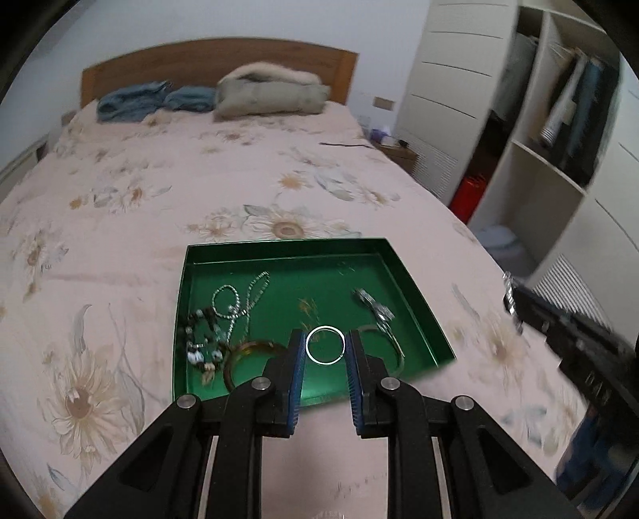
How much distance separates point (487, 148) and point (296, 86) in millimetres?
1094

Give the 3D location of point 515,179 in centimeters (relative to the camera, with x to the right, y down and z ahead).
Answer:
(111.6, -53.8, 104.3)

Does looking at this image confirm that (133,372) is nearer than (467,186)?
Yes

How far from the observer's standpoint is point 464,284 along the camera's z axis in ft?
1.28

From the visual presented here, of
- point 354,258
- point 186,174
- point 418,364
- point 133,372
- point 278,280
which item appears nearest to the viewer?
point 133,372

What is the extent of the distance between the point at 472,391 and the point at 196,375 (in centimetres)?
32.3

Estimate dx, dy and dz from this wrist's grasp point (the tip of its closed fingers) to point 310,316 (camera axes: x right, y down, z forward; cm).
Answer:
(-1.7, 1.9, 16.1)

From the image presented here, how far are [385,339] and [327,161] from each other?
22.80 inches

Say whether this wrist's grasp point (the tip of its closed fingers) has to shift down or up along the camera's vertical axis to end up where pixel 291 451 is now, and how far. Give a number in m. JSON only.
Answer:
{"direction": "down", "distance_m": 0.128}

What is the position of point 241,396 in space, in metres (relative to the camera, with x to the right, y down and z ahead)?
(-0.027, 0.040, 0.069)

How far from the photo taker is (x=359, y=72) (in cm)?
122.9

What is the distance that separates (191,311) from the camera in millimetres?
255

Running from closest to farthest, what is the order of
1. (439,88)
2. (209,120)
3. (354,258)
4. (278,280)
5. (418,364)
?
1. (418,364)
2. (278,280)
3. (354,258)
4. (209,120)
5. (439,88)

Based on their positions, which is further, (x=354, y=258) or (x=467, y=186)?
(x=467, y=186)

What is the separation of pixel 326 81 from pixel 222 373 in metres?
1.64

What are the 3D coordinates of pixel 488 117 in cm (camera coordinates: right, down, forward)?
(87.3, -82.4, 89.6)

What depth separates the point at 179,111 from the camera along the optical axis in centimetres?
84.8

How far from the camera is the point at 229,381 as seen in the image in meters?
0.21

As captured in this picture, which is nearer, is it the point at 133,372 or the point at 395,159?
the point at 133,372

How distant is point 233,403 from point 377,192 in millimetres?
608

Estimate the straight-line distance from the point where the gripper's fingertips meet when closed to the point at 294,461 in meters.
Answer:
0.14

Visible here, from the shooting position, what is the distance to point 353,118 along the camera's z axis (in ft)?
3.62

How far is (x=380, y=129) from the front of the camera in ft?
4.71

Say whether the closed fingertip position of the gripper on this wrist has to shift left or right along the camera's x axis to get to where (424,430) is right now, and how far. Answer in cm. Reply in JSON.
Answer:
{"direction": "right", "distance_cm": 2.8}

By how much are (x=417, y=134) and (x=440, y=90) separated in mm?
382

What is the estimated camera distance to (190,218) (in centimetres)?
37.4

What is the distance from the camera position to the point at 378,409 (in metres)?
0.07
